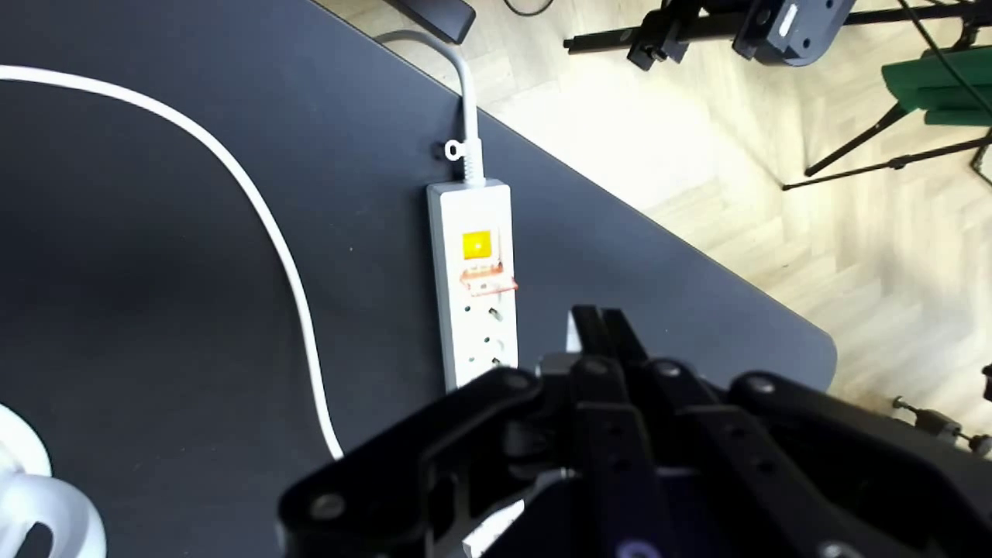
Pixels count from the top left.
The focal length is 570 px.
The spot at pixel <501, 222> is four centimetres above the table.
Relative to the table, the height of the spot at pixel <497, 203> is four centimetres.
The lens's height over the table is thirty-nine centimetres.
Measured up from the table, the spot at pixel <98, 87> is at zero centimetres.
